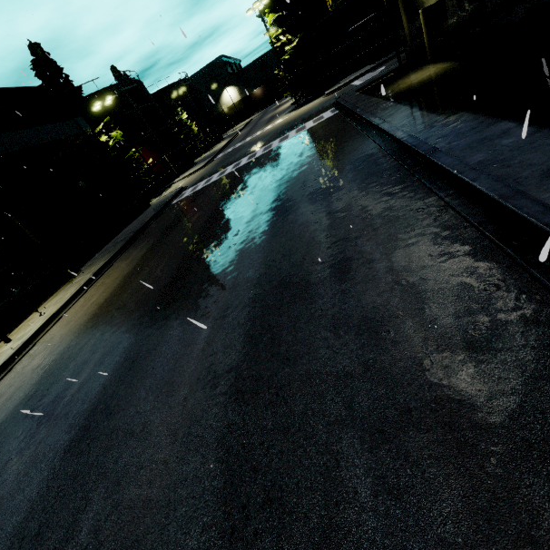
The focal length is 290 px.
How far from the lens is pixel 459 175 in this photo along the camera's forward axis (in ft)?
18.0

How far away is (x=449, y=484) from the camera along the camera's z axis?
239 cm

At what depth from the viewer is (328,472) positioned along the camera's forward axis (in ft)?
9.58

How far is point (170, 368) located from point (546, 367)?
5.63 m

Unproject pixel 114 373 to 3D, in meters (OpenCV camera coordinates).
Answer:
(-3.65, 2.25, 6.68)

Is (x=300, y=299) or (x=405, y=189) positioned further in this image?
(x=405, y=189)

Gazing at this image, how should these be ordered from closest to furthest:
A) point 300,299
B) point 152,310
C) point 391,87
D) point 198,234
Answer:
1. point 300,299
2. point 152,310
3. point 198,234
4. point 391,87

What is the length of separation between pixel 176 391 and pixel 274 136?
25.0 metres

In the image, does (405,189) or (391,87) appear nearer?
(405,189)

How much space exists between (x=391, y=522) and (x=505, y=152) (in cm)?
620

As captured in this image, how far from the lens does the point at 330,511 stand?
2656mm

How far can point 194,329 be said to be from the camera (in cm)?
644

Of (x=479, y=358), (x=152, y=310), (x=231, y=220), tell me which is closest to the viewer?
(x=479, y=358)

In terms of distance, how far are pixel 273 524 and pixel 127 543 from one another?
194 centimetres

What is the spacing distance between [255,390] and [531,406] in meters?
3.12

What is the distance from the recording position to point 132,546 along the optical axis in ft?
10.9

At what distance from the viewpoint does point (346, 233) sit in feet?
21.2

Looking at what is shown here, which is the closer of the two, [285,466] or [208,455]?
[285,466]

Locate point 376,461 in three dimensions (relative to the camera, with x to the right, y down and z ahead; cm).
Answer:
(98, 181, 278)

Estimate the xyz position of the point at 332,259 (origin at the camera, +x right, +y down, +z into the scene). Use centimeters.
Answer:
(118, -32, 593)

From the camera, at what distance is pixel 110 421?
536 cm

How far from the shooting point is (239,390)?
438 centimetres

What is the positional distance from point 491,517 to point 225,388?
341cm
